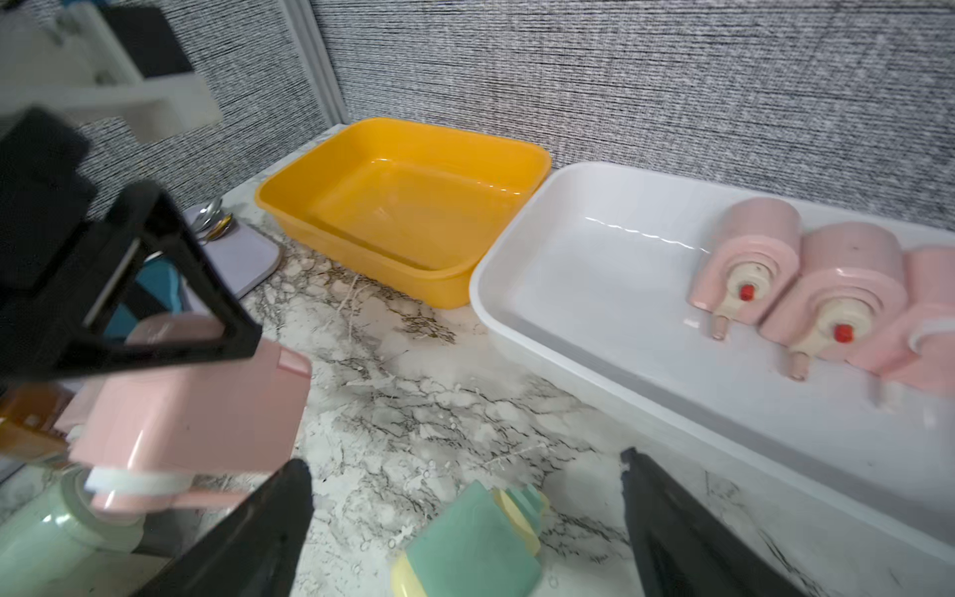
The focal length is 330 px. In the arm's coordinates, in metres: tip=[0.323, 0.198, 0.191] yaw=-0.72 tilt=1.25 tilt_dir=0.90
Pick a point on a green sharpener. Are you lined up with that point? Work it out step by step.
Green sharpener: pixel (470, 553)
Spot straight below the gripper: (493, 551)
Offset right in the picture ≈ -0.012 m
Offset up in the picture ≈ -0.001 m
Picture right, in the arm's axes = (cos(yaw), sin(yaw)) = (cos(-0.72), sin(-0.72)) = (0.752, -0.659)
Picture up, in the arm's axes = (-sin(yaw), cos(yaw)) = (0.659, 0.752)
Move = offset right · picture right + offset up · picture up = -0.012 · (0.752, -0.659) + (-0.001) · (0.659, 0.752) = (-0.010, 0.007) m
Target = tip + move = (0.323, 0.198) + (-0.010, 0.007) = (0.313, 0.205) m
Distance to move = √((-0.010)² + 0.007²) = 0.012 m
Lined up (within 0.02 m)? 0.012 < 0.02, so yes
